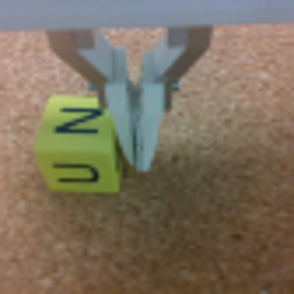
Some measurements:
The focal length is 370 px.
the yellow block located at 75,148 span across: 0.037 metres
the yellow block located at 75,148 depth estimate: 0.169 metres
